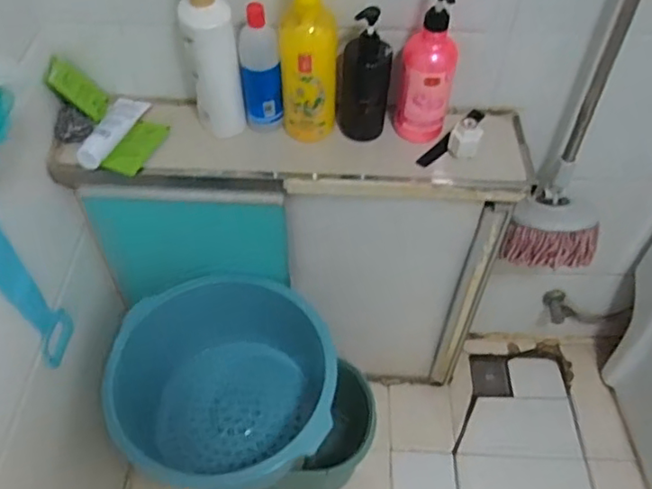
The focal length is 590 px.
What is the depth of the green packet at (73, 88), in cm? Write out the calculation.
Edge pixels: (48, 65), (106, 112)
Real span ≈ 12.0 cm
Span in the image = √((106 - 48)² + (112 - 65)²) = 75 px
Depth = focal length · real span / span in the image = 590 · 12.0 / 75 = 94.4 cm
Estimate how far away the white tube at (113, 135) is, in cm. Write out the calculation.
Edge pixels: (139, 100), (81, 167)
Real span ≈ 14.1 cm
Span in the image = √((139 - 81)² + (167 - 100)²) = 89 px
Depth = focal length · real span / span in the image = 590 · 14.1 / 89 = 93.5 cm
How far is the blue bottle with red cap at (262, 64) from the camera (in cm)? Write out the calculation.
Edge pixels: (252, 1), (267, 127)
Real span ≈ 19.2 cm
Span in the image = √((267 - 252)² + (127 - 1)²) = 127 px
Depth = focal length · real span / span in the image = 590 · 19.2 / 127 = 89.2 cm
